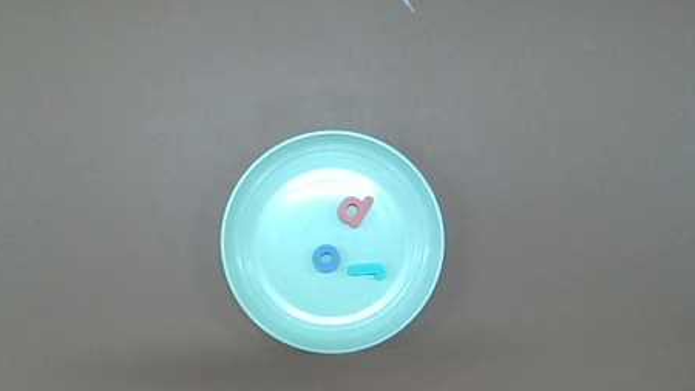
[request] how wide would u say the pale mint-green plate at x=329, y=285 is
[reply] 19.7 centimetres, roughly.
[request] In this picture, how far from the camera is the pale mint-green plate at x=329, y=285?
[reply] I'd estimate 55.4 centimetres.
